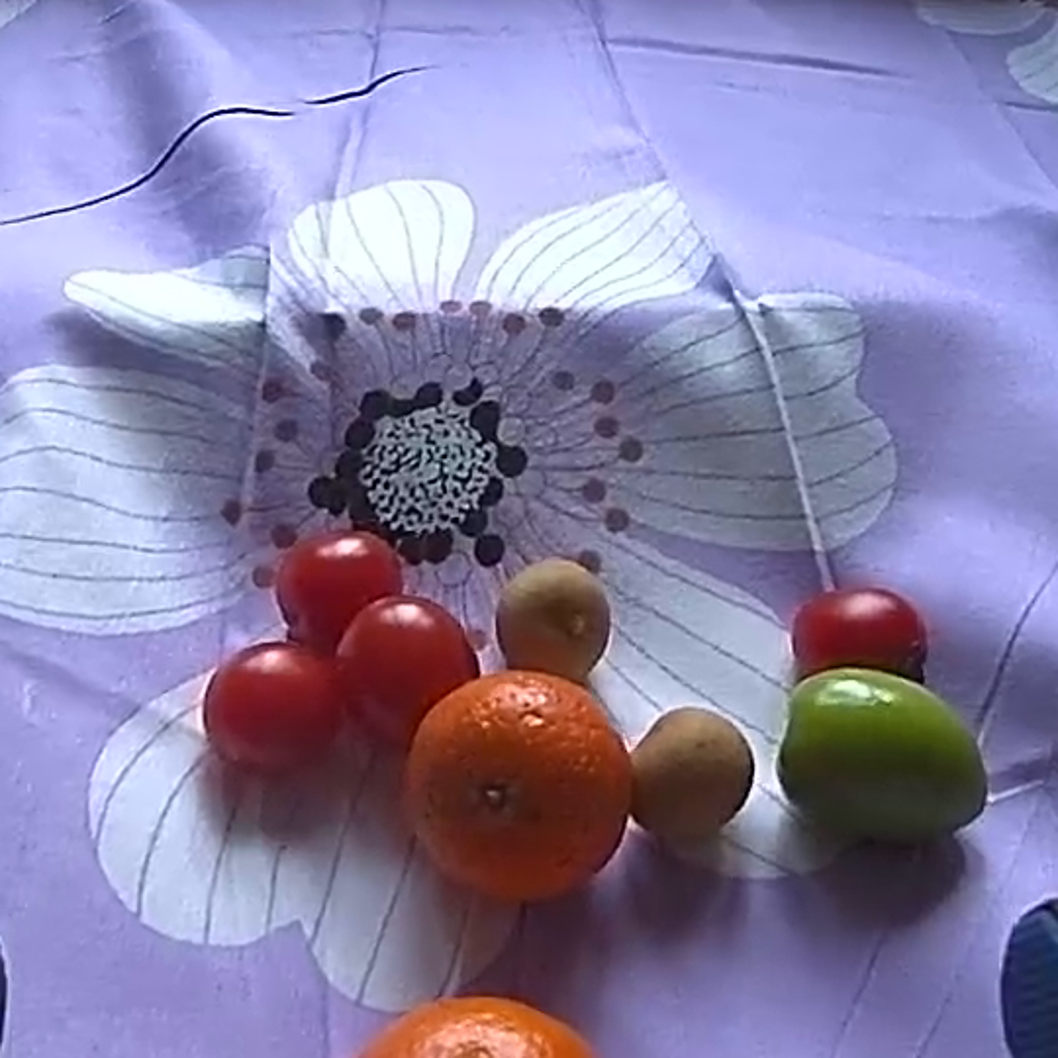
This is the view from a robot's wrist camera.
From the camera's view, the space between the green fruit @ <878, 759> and the red tomato @ <269, 714> lies on which side of the red tomato @ <269, 714>, right or left?
1: right
2: left
=> 1: right
If the red tomato @ <269, 714> is going to bump into the green fruit @ <878, 759> by moving sideways, it has to move which way in the picture, right or left?
1: right
2: left
=> 1: right
